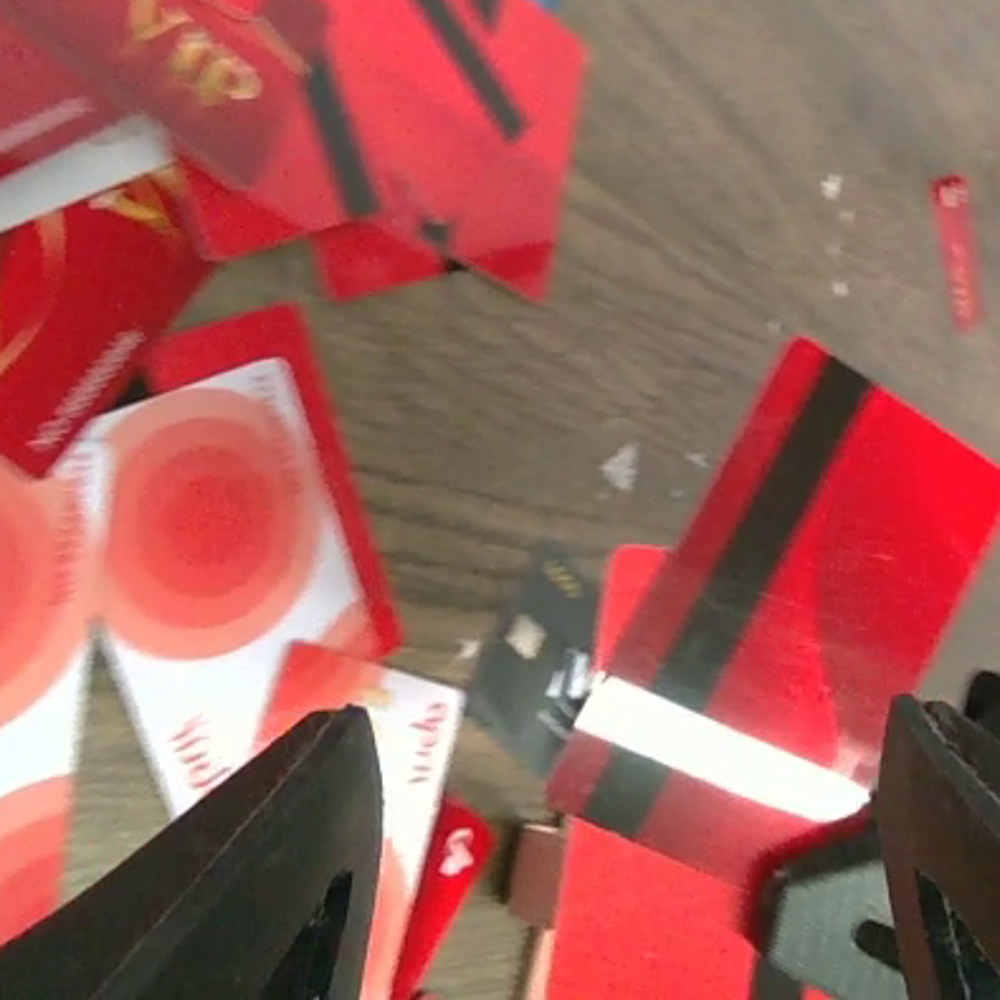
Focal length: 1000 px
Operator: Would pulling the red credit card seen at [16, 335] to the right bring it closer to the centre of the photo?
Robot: yes
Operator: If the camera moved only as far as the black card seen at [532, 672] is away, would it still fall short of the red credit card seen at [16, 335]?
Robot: no
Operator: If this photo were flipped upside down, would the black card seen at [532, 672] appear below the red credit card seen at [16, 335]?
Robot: no
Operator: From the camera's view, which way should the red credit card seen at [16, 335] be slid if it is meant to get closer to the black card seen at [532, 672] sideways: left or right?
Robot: right
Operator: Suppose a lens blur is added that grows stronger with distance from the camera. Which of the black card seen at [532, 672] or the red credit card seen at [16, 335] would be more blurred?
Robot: the black card
